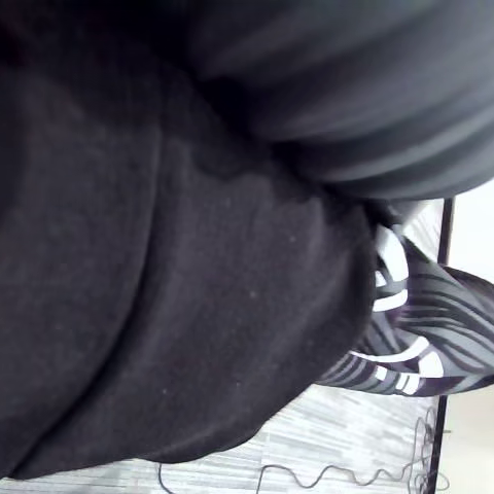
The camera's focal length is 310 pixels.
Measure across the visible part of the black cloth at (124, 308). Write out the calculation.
Physical size ≈ 7.3 cm
Edge pixels: (124, 36), (124, 458)
Size in the image = 458 - 36 = 422 px
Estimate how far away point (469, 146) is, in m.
0.052
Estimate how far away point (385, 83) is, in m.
0.043
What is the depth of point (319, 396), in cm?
128.2
